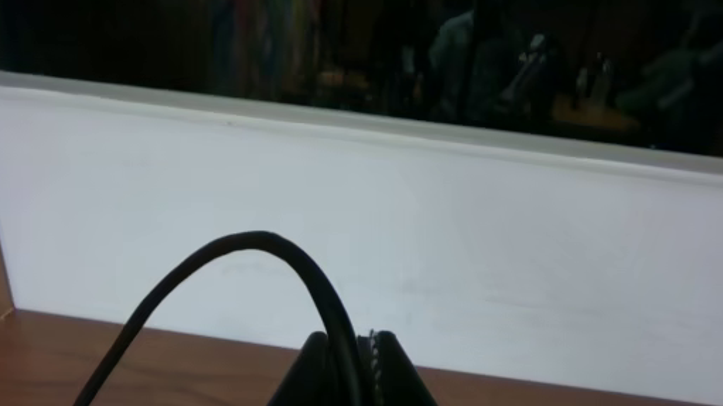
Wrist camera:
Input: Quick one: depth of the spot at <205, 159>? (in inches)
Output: Estimated at 24.1 in.
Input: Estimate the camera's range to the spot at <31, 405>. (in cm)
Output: 58.1 cm.
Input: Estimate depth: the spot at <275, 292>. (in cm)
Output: Somewhere near 69.2 cm.
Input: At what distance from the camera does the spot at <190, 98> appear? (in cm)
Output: Looks like 61.5 cm.
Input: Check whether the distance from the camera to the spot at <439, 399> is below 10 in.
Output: Nope
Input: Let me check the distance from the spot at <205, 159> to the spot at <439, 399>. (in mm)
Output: My estimate is 474 mm.
